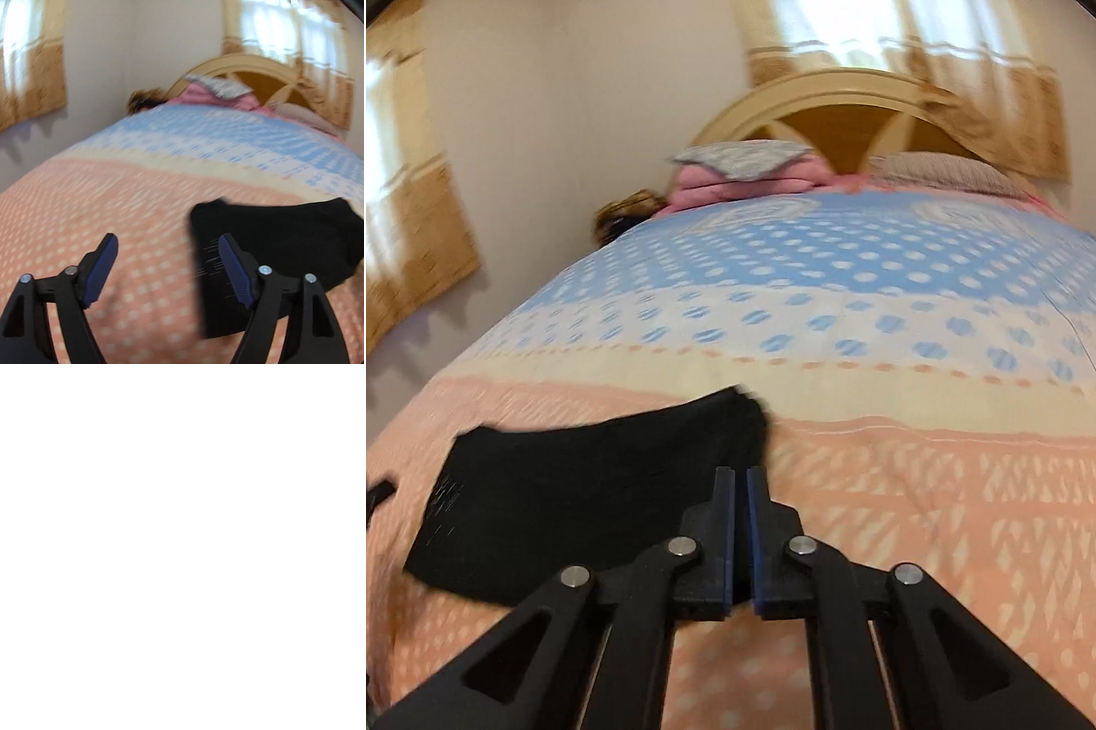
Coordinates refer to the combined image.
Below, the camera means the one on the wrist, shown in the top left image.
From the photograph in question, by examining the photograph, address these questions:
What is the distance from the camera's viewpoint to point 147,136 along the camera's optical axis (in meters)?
0.53

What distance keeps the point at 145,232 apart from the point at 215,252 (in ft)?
0.32

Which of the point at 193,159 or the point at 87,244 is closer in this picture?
the point at 87,244

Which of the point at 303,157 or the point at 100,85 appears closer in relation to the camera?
the point at 303,157

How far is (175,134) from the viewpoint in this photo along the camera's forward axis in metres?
0.56

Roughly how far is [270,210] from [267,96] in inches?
64.00

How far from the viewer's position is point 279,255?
0.514 feet

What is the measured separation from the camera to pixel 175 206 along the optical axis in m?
0.26

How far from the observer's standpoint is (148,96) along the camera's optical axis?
1450 millimetres

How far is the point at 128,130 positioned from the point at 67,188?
38.4 cm

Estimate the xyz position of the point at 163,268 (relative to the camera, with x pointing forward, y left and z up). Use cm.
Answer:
(17.2, 2.0, -9.5)

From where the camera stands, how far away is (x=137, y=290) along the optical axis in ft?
0.47

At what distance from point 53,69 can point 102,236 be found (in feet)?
4.43

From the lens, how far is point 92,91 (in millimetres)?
1287

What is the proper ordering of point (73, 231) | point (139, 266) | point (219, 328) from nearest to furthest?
point (219, 328) → point (139, 266) → point (73, 231)

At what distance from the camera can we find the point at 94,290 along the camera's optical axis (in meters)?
0.06

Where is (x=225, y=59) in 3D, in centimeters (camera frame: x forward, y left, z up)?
(133.8, -45.0, 120.0)
